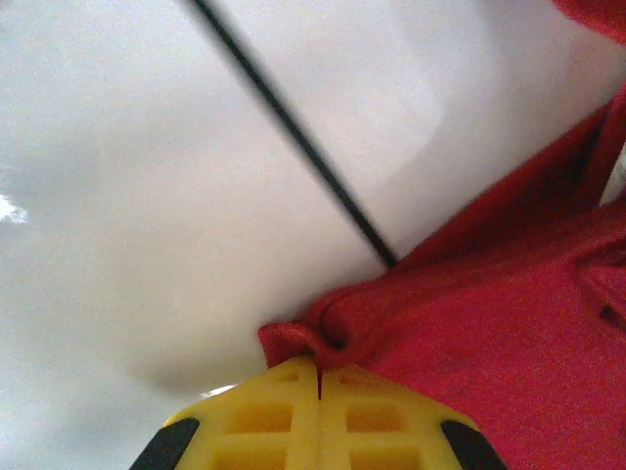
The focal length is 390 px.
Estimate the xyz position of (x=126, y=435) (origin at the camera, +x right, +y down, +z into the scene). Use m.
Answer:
(-0.043, 0.046, 0.089)

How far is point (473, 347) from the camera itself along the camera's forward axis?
107 mm

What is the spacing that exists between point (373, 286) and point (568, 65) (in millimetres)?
72

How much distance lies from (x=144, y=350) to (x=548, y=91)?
0.112 meters

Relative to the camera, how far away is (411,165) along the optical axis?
8.8cm

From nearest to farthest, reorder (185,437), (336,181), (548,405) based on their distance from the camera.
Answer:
(185,437) → (336,181) → (548,405)

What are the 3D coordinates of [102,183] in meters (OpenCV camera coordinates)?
(-0.038, -0.010, 0.070)

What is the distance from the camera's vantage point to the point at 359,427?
7.2 centimetres

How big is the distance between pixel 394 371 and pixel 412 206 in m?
0.043

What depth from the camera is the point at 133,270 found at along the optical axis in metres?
0.077

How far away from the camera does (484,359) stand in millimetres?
111

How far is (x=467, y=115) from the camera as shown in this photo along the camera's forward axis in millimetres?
89

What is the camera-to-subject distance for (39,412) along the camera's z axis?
81 millimetres

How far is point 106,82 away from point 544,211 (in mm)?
105

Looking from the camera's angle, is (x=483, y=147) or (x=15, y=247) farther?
(x=483, y=147)

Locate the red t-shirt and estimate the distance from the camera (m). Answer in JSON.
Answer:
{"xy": [489, 333], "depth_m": 0.107}

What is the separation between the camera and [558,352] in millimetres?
117

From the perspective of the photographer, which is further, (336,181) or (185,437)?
(336,181)
